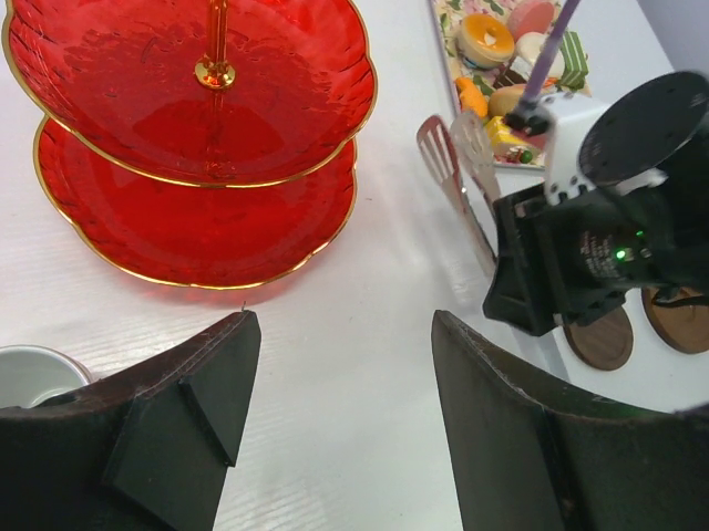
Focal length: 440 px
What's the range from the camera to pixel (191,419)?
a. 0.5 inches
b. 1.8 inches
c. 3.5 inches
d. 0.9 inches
c.
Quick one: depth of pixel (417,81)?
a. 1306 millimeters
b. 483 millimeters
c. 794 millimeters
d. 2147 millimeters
b.
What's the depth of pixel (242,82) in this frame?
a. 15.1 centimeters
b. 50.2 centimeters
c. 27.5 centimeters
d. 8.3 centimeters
c.
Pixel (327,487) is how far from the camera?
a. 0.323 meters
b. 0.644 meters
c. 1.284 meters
a.
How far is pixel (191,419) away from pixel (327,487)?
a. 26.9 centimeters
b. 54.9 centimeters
a.
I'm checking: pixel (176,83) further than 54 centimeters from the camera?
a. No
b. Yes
a.
